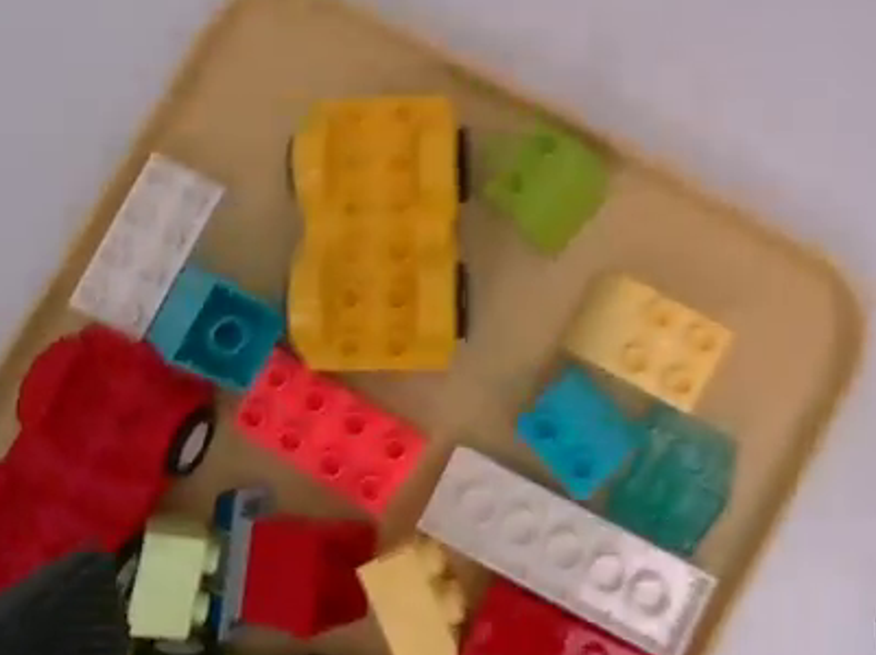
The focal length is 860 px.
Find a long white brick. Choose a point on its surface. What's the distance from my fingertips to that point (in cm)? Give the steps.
Where the fingertips would meet: at (505, 590), depth ~ 9.5 cm
Long white brick: at (569, 551), depth ~ 29.1 cm
Forward = object depth - fingertip depth = 29.1 - 9.5 = 19.6 cm
Right of the fingertips ~ 2.3 cm
Down from the fingertips ~ 5.8 cm
Total distance = sqrt(forward**2 + right**2 + down**2) = sqrt(19.6**2 + 2.3**2 + 5.8**2) = 20.6 cm
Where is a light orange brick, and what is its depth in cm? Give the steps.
Pixel: (652, 341)
Edges: (584, 307), (712, 373)
Size in the image = sqrt((712 - 584)**2 + (373 - 307)**2) = 144 px
Physical size ~ 5.0 cm
Depth = focal length * physical size / size in the image = 860 * 5.0 / 144 = 29.9 cm
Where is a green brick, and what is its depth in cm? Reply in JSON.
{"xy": [547, 182], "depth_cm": 29.7}
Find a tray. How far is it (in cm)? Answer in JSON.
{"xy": [809, 322], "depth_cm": 31.0}
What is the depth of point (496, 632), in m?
0.282
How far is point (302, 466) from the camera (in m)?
0.302
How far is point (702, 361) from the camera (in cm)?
29.3
